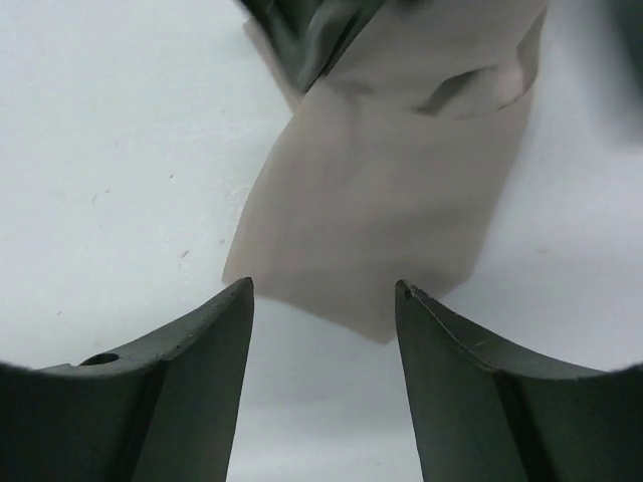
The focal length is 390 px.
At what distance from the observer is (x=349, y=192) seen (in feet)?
0.666

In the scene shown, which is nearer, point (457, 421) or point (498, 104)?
point (457, 421)

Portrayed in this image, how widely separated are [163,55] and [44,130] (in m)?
0.070

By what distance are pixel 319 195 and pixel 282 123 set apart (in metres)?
0.041

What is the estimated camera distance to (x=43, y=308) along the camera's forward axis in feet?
0.652

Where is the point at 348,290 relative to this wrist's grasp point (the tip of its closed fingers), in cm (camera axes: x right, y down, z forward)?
(1.3, 0.8, 5.6)

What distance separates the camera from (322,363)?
0.206m

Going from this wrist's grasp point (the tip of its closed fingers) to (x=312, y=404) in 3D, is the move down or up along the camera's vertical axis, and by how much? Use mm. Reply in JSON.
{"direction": "down", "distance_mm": 68}

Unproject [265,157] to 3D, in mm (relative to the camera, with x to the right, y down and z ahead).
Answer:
(-31, -44, 200)

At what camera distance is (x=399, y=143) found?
20.3 cm

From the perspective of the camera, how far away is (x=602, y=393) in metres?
0.042

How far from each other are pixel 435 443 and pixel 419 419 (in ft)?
0.055

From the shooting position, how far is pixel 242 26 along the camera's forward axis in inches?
7.76

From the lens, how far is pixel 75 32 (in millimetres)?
194

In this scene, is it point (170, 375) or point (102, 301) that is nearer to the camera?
point (170, 375)

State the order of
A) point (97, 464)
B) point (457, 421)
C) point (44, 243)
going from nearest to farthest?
point (97, 464)
point (457, 421)
point (44, 243)

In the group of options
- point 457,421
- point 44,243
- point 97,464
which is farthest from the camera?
point 44,243

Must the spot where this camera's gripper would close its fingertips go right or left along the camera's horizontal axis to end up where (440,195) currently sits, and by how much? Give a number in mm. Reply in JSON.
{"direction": "right", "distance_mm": 61}

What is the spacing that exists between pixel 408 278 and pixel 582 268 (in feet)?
0.314

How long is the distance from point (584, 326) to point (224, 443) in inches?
7.80

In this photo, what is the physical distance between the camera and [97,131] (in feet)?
0.644

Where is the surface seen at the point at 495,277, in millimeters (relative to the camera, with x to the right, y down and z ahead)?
(90, 18, 208)

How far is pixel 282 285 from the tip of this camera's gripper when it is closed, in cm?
5.8

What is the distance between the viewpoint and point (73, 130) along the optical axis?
0.196 meters

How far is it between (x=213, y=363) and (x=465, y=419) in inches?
2.36

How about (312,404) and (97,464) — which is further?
(312,404)

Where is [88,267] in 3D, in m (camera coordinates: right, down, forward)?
(-0.121, 0.012, 0.199)
